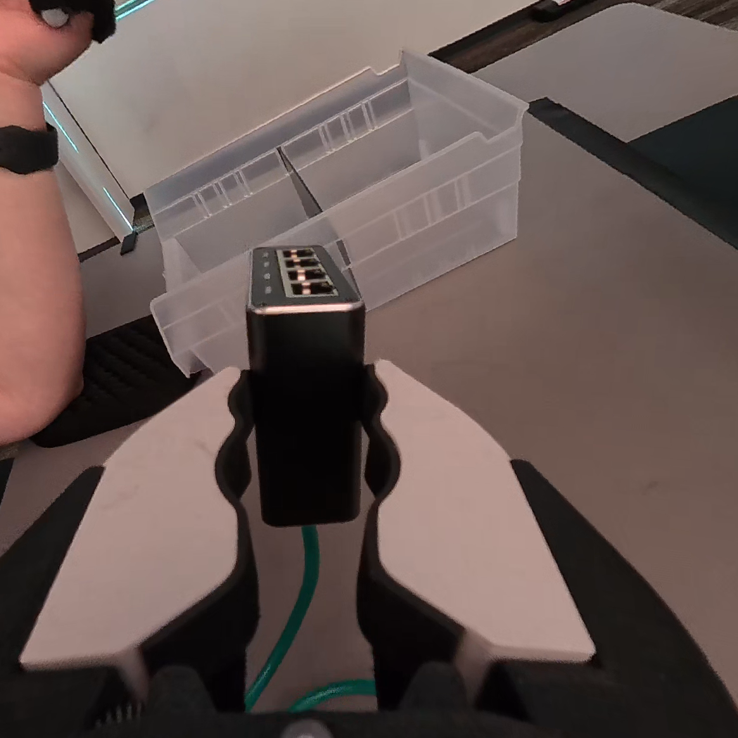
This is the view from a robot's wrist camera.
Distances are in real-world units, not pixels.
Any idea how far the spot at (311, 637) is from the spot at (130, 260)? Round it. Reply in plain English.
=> Going straight from the spot at (311, 637) to the spot at (130, 260) covers 54 centimeters.
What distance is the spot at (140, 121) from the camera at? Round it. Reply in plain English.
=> The distance between the lens and the spot at (140, 121) is 251 centimeters.
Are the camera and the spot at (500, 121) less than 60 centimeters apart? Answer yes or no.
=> yes
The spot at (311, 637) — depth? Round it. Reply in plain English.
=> Seen from the camera, the spot at (311, 637) lies at a depth of 26 centimeters.
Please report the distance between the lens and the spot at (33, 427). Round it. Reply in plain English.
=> Looking through the camera, the spot at (33, 427) is about 40 centimeters away.
